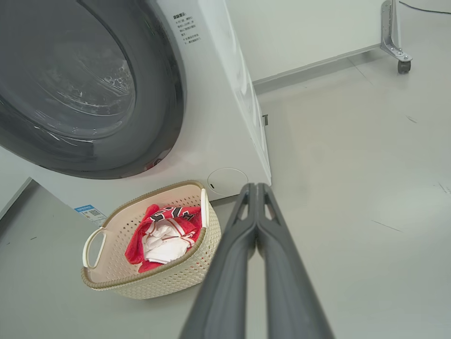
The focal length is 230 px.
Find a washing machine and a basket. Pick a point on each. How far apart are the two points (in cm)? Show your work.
Washing machine: at (102, 84), depth ≈ 46.4 cm
Basket: at (160, 278), depth ≈ 46.0 cm
Gap in the image plane ≈ 41.4 cm
Depth gap = 46.4 - 46.0 = 0.4 cm
Straight-line distance = √(gap in the image plane² + depth gap²) = √(41.4² + 0.4²) = 41.4 cm
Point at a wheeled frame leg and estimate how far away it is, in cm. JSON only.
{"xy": [390, 21], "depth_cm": 86.1}
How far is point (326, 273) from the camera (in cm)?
45.3
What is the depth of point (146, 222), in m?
0.520
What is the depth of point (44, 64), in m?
0.440
